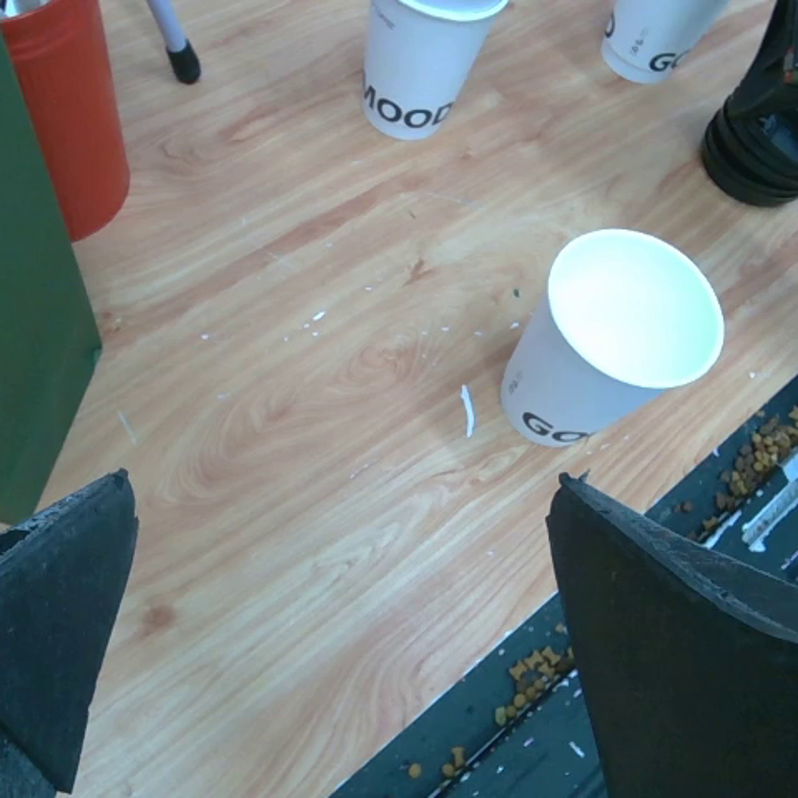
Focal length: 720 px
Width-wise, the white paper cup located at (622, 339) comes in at 0.113 m.
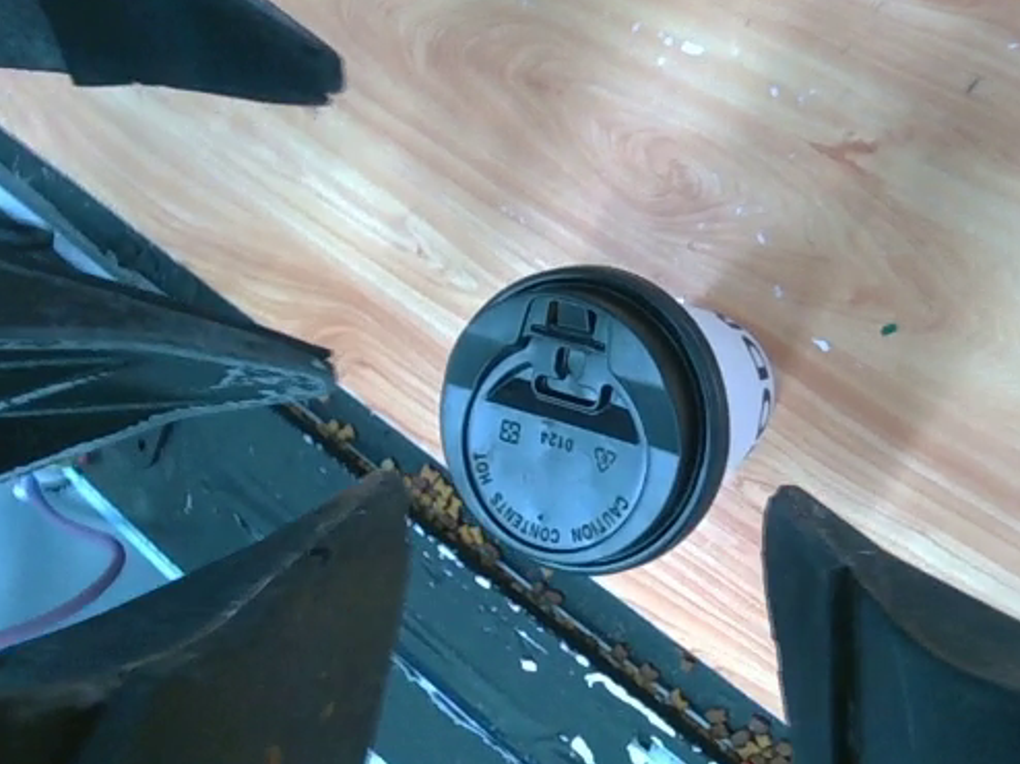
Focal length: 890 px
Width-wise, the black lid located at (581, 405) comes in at 0.084 m.
